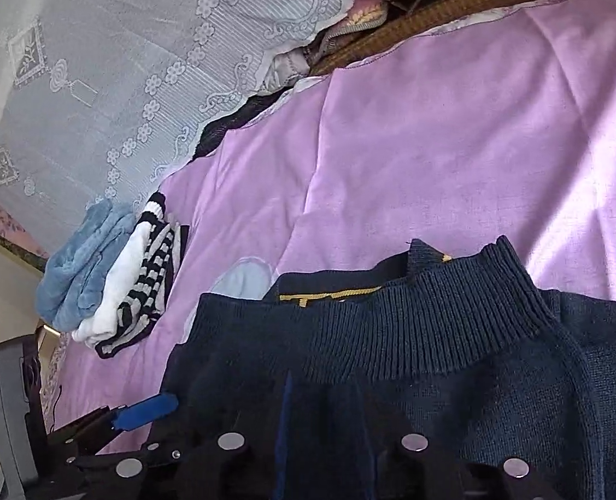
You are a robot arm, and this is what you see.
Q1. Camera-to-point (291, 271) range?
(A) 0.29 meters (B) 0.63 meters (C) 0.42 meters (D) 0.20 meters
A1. A

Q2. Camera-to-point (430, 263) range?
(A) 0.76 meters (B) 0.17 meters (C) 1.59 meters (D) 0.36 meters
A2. B

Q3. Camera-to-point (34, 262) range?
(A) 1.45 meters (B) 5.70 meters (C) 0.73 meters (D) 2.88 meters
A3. A

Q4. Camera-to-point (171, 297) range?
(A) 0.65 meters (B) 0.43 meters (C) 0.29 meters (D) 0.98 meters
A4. B

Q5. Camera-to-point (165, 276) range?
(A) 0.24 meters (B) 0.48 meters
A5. B

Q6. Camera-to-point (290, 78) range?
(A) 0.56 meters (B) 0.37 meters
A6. A

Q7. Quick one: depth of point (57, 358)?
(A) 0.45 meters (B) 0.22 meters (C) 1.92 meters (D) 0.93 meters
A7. D

